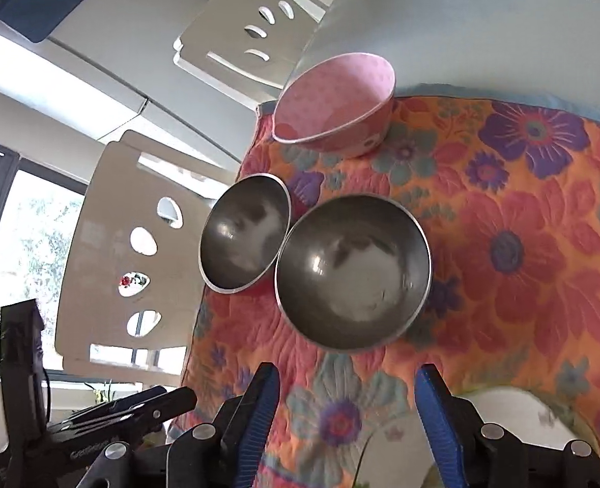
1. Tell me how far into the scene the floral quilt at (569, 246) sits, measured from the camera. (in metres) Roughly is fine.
The distance from the camera to the floral quilt at (569, 246) is 0.17 metres.
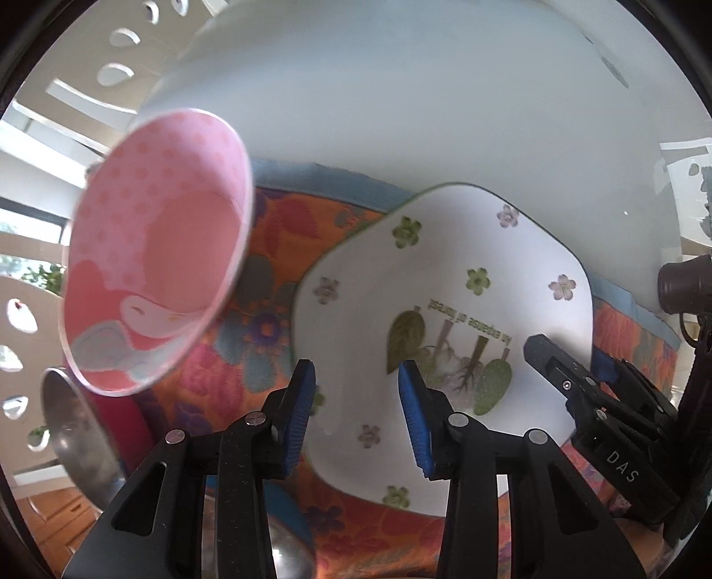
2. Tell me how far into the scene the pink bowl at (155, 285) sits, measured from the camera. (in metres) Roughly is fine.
The distance from the camera to the pink bowl at (155, 285) is 0.14 metres.
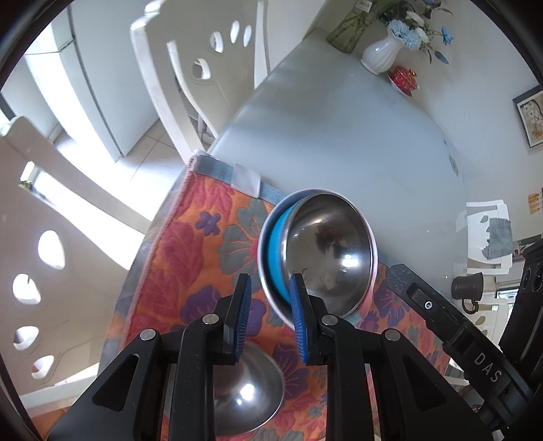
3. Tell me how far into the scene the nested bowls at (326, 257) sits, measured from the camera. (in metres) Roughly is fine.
The distance from the camera to the nested bowls at (326, 257) is 0.17 metres.
